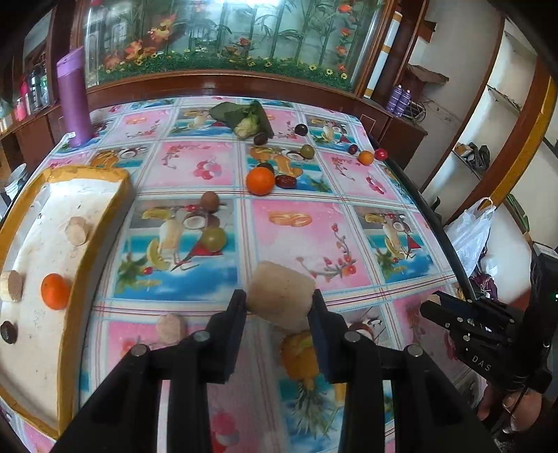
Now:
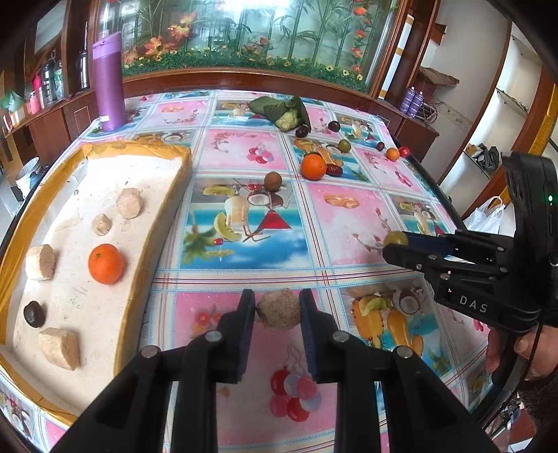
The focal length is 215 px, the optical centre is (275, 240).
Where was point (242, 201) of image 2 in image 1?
[176, 225]
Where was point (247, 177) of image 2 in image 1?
[188, 197]
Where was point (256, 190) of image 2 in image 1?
[194, 212]
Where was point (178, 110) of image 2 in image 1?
[141, 121]
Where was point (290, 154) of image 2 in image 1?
[241, 166]
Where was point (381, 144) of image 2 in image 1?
[354, 146]
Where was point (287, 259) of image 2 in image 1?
[213, 290]
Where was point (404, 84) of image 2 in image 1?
[391, 82]
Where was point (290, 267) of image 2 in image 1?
[215, 300]
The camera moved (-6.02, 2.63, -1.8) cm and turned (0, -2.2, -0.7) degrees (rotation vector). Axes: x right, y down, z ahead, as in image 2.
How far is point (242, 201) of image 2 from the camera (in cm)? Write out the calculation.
Same point in image 1: (176, 225)
Lens distortion: too large to triangulate
Depth ≈ 23.7 cm
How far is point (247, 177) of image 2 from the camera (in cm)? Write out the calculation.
Same point in image 1: (188, 197)
Lens distortion: too large to triangulate
Depth ≈ 26.3 cm
